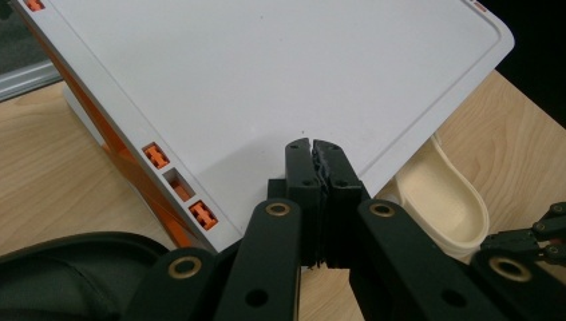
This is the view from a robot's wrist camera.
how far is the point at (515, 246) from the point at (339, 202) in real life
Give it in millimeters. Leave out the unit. 250
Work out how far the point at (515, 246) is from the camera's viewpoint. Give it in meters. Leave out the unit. 0.241
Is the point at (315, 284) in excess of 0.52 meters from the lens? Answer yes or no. no
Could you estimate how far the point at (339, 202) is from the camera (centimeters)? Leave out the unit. 7.8
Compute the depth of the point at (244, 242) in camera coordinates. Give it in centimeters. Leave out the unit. 6.2
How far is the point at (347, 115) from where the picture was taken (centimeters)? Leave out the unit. 13.1
